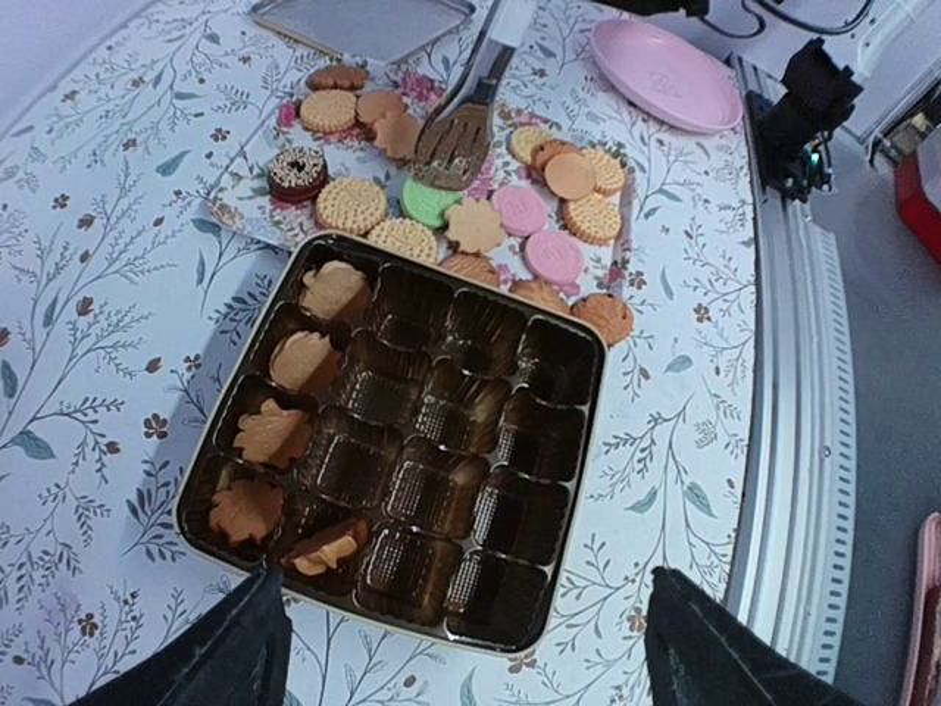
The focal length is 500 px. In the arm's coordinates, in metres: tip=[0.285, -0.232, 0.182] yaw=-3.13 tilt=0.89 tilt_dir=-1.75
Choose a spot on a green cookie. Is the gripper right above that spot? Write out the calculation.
Green cookie: pixel (427, 205)
Where the gripper would land: (398, 573)
Gap right in the image ≈ 0.009 m
Gap up in the image ≈ 0.234 m
Image right, in the arm's axes = (cos(yaw), sin(yaw)) = (cos(-3.13), sin(-3.13)) = (-1.000, -0.012)
Image up, in the arm's axes = (-sin(yaw), cos(yaw)) = (0.012, -1.000)
Move = gap right × image right + gap up × image up = 0.009 × (-1.000, -0.012) + 0.234 × (0.012, -1.000) = (-0.006, -0.234) m
Goal = tip + move = (0.285, -0.232) + (-0.006, -0.234) = (0.279, -0.466) m
Distance to move = √((-0.006)² + (-0.234)²) = 0.234 m
Lined up (within 0.02 m)? 0.234 ≥ 0.02, so no
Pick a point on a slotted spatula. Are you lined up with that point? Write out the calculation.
Slotted spatula: pixel (456, 138)
Where the gripper would land: (398, 573)
Gap right in the image ≈ 0.019 m
Gap up in the image ≈ 0.253 m
Image right, in the arm's axes = (cos(yaw), sin(yaw)) = (cos(-3.13), sin(-3.13)) = (-1.000, -0.012)
Image up, in the arm's axes = (-sin(yaw), cos(yaw)) = (0.012, -1.000)
Move = gap right × image right + gap up × image up = 0.019 × (-1.000, -0.012) + 0.253 × (0.012, -1.000) = (-0.016, -0.253) m
Goal = tip + move = (0.285, -0.232) + (-0.016, -0.253) = (0.269, -0.485) m
Distance to move = √((-0.016)² + (-0.253)²) = 0.254 m
Lined up (within 0.02 m)? 0.254 ≥ 0.02, so no
